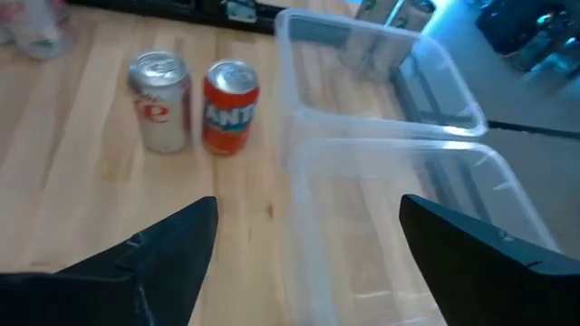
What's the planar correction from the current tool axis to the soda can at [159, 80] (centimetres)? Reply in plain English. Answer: 14.2cm to the left and 2.8cm up, roughly.
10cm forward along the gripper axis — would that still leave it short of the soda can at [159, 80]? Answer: yes
